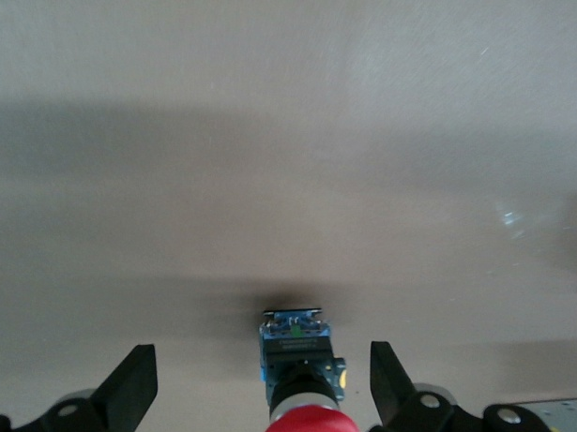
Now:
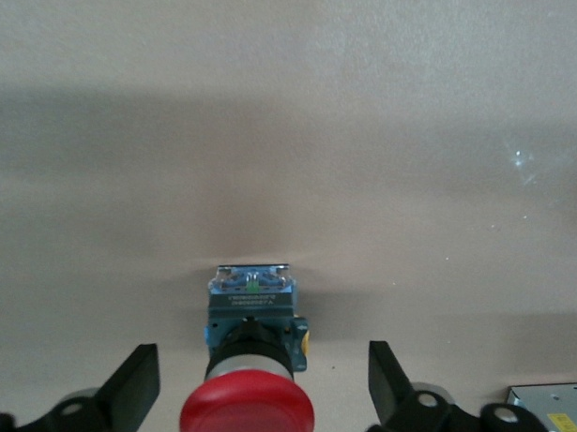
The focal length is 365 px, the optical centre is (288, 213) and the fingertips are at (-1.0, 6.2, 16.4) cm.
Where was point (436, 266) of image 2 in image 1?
[443, 306]
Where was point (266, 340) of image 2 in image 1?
[316, 379]
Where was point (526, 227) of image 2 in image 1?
[517, 272]
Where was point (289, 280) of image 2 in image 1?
[324, 324]
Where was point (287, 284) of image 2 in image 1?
[323, 327]
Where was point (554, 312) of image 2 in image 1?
[543, 340]
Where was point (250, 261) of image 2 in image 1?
[288, 306]
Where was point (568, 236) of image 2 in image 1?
[552, 278]
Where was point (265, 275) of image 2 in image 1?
[304, 319]
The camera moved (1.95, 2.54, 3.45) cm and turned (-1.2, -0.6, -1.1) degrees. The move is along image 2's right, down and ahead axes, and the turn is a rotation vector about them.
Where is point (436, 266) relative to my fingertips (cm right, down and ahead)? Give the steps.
Match in image 1: (443, 306)
Lens distortion: small
With the camera's turn undone = (443, 306) rotated by (1.2, 0.6, 1.1) degrees = (445, 301)
Disparity in y = 301 - 266 = 35 px
Pixels from centre = 301 - 213 = 88 px
Depth = (focal length · move down - pixels from centre · move ahead) / disparity = (365 · 2.54 - 88 · 3.45) / 35 = (927.1 - 303.6) / 35 = 623.5 / 35 = 17.8 cm
Right of the camera = (x - centre x) · depth / focal length = (436 - 288) · 17.8 / 365 = 7.2 cm
Down from the camera = (y - centre y) · depth / focal length = (266 - 213) · 17.8 / 365 = 2.6 cm
From the fingertips = (right, down, depth) - fingertips = (7.2, 2.6, 17.8) - (-1.0, 6.2, 16.4) = (8.2, -3.6, 1.4) cm
Is that point where the fingertips would close? no
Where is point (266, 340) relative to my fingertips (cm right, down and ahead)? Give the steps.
Match in image 1: (316, 379)
Lens distortion: small
With the camera's turn undone = (316, 379) rotated by (1.2, 0.6, 1.1) degrees = (316, 371)
Disparity in x = 316 - 266 = 50 px
Pixels from centre = 316 - 288 = 28 px
Depth = (focal length · move right - pixels from centre · move ahead) / disparity = (365 · 1.95 - 28 · 3.45) / 50 = (711.75 - 96.6) / 50 = 615.15 / 50 = 12.3 cm
Right of the camera = (x - centre x) · depth / focal length = (266 - 288) · 12.3 / 365 = -0.7 cm
Down from the camera = (y - centre y) · depth / focal length = (340 - 213) · 12.3 / 365 = 4.3 cm
From the fingertips = (right, down, depth) - fingertips = (-0.7, 4.3, 12.3) - (-1.0, 6.2, 16.4) = (0.3, -1.9, -4.1) cm
Is that point where the fingertips would close? no
